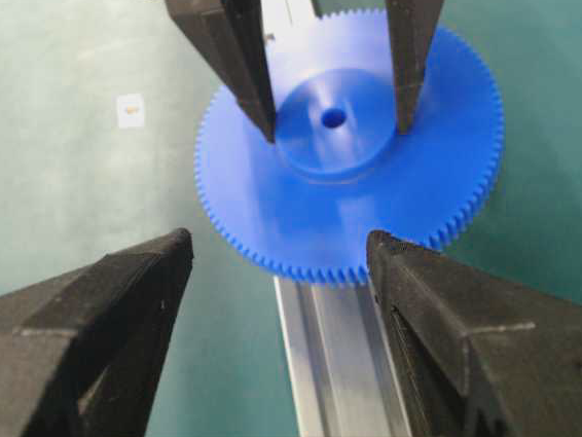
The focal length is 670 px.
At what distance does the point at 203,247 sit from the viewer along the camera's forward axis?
1.306 feet

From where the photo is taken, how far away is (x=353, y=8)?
20.19 inches

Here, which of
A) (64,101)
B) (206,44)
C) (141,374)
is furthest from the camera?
(64,101)

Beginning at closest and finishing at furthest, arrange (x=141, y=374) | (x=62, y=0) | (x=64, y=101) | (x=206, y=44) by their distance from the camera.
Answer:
(x=141, y=374)
(x=206, y=44)
(x=64, y=101)
(x=62, y=0)

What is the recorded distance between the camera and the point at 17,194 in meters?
0.43

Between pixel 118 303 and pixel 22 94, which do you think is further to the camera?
pixel 22 94

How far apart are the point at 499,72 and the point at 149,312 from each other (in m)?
0.40

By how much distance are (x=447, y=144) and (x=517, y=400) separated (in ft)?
0.59

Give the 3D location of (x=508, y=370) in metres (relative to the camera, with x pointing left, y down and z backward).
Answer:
(-0.029, 0.020, -0.088)

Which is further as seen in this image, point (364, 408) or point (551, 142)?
point (551, 142)

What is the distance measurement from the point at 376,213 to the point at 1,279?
0.26 meters

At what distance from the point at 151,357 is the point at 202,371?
23.3 cm

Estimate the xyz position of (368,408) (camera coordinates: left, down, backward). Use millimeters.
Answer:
(-38, 92, -323)

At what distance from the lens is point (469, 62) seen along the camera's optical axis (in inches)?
10.68

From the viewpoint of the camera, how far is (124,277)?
112 millimetres

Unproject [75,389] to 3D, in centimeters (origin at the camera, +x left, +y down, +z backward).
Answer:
(2.8, 2.2, -8.5)

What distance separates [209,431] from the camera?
13.12 inches

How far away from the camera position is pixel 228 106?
0.30 m

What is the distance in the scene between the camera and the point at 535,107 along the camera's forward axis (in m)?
0.44

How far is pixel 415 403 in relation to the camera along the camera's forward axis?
0.407 ft

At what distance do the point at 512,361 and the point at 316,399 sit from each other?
25.0 centimetres

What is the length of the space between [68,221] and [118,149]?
0.205 ft

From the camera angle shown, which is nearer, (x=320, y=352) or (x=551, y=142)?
(x=320, y=352)
